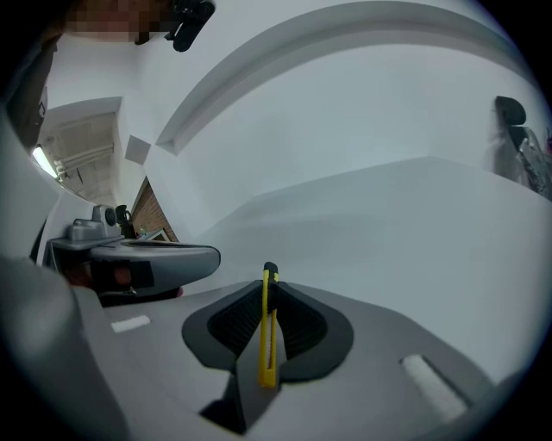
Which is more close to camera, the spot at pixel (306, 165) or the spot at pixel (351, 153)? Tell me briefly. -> The spot at pixel (351, 153) is in front.
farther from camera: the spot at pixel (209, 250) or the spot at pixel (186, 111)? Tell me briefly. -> The spot at pixel (186, 111) is deeper.
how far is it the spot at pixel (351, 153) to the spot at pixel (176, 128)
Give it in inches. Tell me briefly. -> That's roughly 49.7 inches.
